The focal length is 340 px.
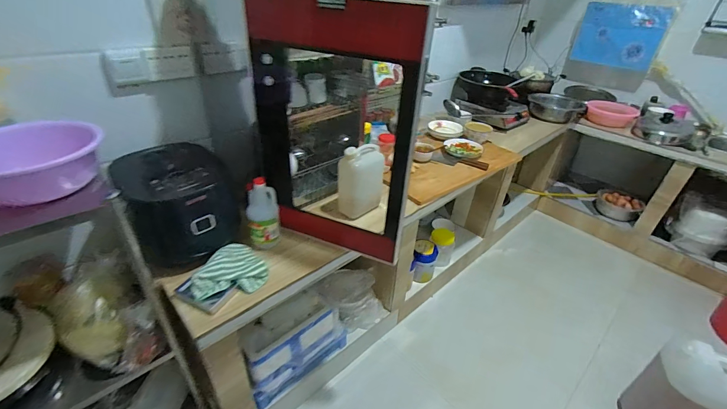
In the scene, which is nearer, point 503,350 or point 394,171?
point 394,171

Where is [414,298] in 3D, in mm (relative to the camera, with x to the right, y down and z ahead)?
(237, 439, 1591)

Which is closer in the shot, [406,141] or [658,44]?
[406,141]

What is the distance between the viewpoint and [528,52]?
7.165ft

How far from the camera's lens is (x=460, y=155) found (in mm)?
1446

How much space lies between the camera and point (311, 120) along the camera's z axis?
1069 mm

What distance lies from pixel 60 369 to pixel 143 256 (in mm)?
386

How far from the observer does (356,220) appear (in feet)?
3.662

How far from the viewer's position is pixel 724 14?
5.785 ft

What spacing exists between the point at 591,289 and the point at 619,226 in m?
0.452

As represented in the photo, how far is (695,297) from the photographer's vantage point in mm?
1717

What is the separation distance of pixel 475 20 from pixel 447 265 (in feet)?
4.884

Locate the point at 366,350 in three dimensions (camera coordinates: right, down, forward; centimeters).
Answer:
(1.4, 62.0, 144.3)

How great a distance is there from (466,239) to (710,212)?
1.287 m

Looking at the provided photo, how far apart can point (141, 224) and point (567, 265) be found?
2112mm

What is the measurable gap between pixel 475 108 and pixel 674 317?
4.871ft

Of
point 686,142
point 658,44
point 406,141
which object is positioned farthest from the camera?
point 658,44

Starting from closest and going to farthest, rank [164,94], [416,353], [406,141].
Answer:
[406,141], [164,94], [416,353]

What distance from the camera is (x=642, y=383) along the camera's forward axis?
1.181 meters

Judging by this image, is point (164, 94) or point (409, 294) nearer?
point (164, 94)

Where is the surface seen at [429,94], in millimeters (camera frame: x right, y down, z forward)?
(329, -542, 1678)

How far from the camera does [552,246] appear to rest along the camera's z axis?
2017 millimetres

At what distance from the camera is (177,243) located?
851 millimetres
